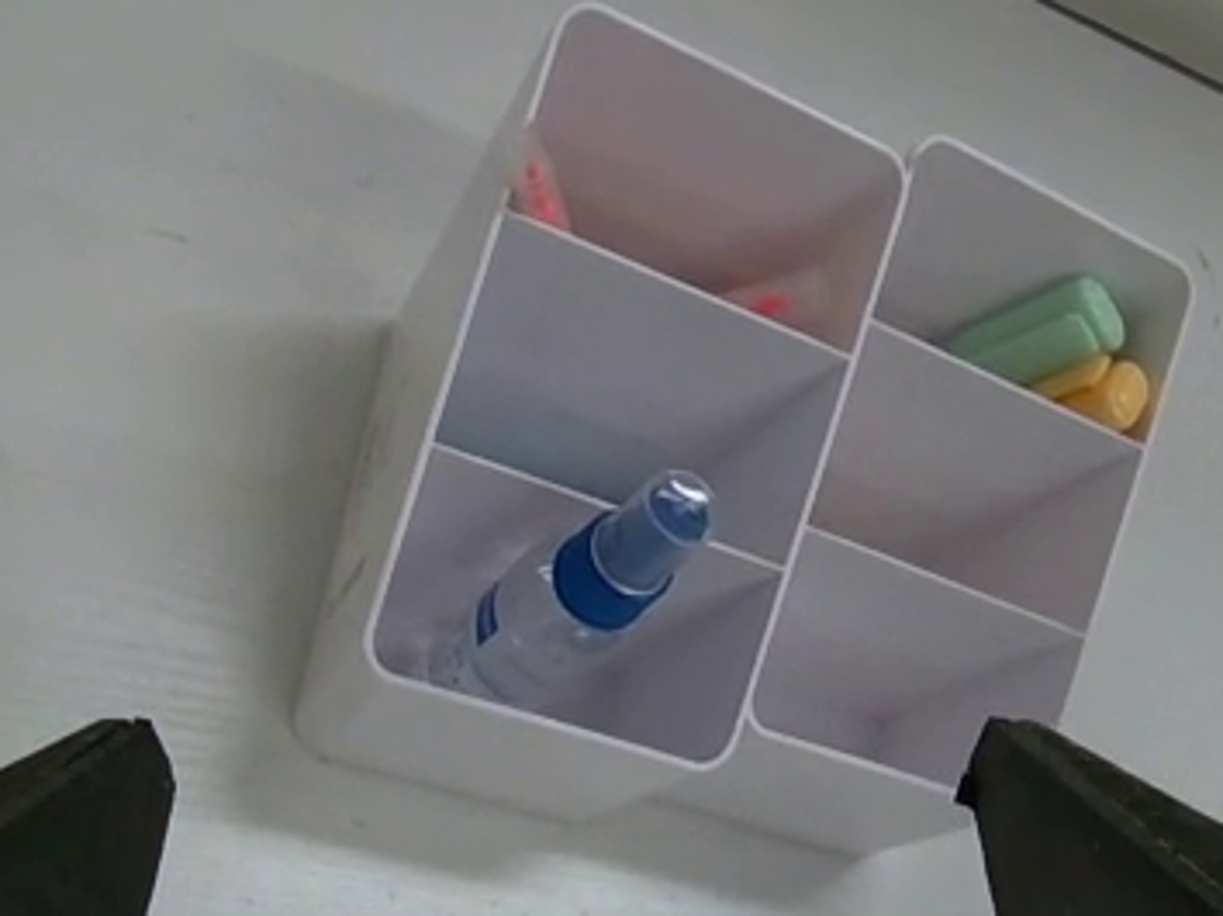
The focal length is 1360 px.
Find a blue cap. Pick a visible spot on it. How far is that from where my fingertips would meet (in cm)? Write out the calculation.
Where the fingertips would meet: pixel (568, 747), depth: about 14.9 cm
Blue cap: pixel (616, 565), depth: about 27.8 cm
Ahead = object depth - fingertip depth = 27.8 - 14.9 = 12.9 cm
Right of the fingertips: about 0.5 cm
Down from the fingertips: about -2.3 cm
Straight-line distance = sqrt(ahead^2 + right^2 + down^2) = sqrt(12.9^2 + 0.5^2 + (-2.3)^2) = 13.1 cm
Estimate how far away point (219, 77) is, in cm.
41.2
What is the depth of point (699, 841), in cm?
39.6
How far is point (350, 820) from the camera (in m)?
0.352
